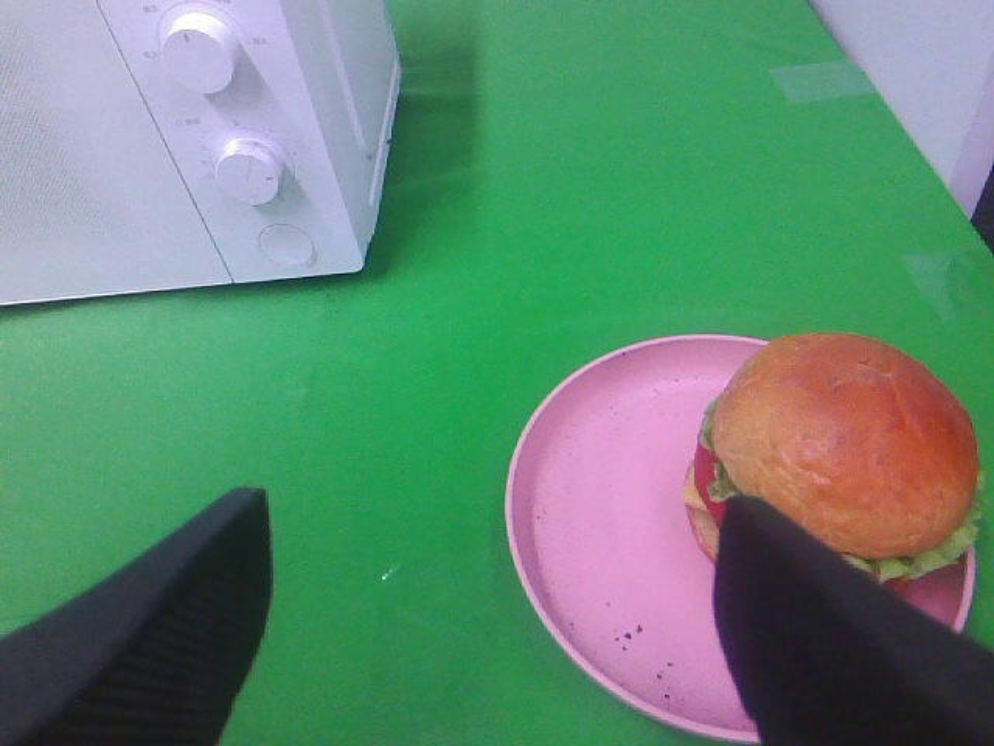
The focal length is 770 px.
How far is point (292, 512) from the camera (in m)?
0.428
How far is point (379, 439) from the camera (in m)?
0.454
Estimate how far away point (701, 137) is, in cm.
62.1
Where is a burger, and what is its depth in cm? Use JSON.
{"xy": [847, 443], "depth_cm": 29.5}
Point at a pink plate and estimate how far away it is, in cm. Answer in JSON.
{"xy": [598, 515], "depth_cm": 40.3}
